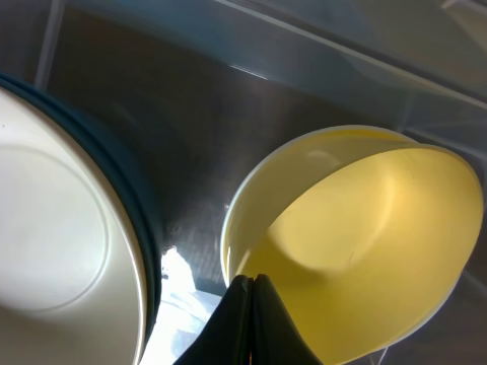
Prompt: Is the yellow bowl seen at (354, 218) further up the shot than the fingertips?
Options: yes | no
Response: yes

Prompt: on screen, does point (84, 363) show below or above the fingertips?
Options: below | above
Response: below

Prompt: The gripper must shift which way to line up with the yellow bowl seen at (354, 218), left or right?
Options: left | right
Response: right

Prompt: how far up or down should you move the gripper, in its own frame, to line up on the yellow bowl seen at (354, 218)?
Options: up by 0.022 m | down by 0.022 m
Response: down by 0.022 m

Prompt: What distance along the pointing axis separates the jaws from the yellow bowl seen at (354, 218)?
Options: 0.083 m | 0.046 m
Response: 0.083 m

